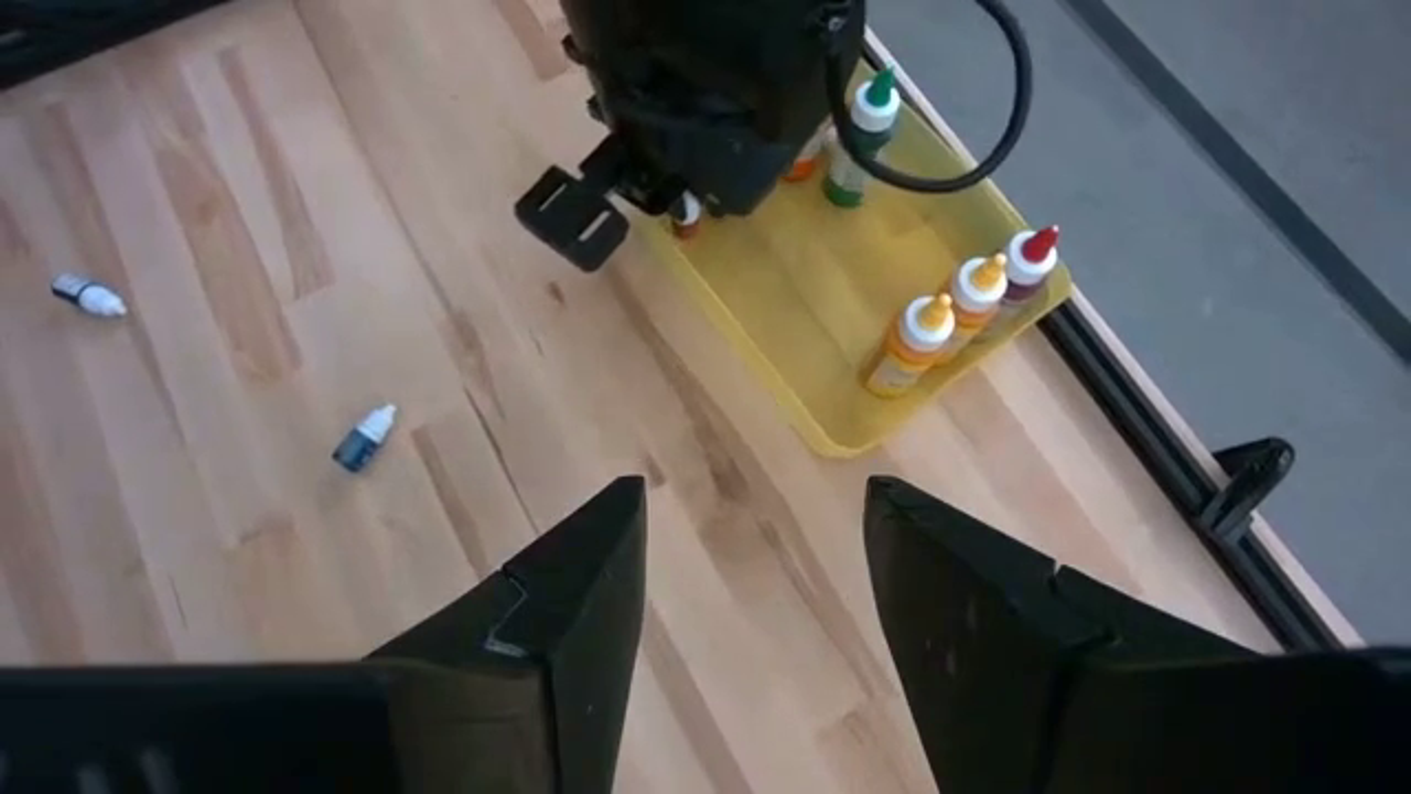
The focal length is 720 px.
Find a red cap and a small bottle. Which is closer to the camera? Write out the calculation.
Red cap: pixel (1041, 243), depth: about 39.3 cm
Small bottle: pixel (80, 290), depth: about 48.0 cm
Depths: 39.3 < 48.0
Closer to the camera: red cap
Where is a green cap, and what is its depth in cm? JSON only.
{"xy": [885, 84], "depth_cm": 41.5}
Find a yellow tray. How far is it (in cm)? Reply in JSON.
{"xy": [805, 272], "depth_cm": 50.4}
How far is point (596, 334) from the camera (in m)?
0.49
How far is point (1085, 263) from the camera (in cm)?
145.8
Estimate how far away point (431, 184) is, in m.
0.53
